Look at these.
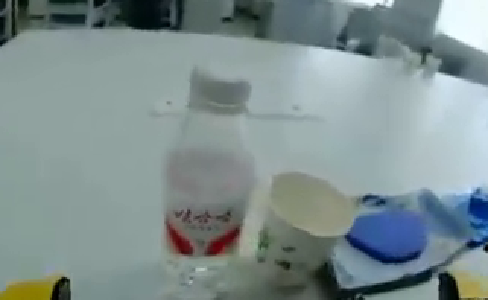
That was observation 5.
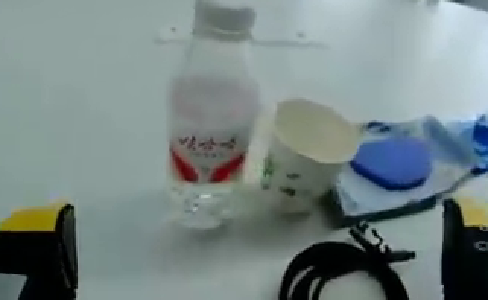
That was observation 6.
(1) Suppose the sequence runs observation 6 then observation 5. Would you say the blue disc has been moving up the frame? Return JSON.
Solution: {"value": "no"}
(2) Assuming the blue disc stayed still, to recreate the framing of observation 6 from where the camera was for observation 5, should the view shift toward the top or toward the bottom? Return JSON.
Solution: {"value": "toward the bottom"}
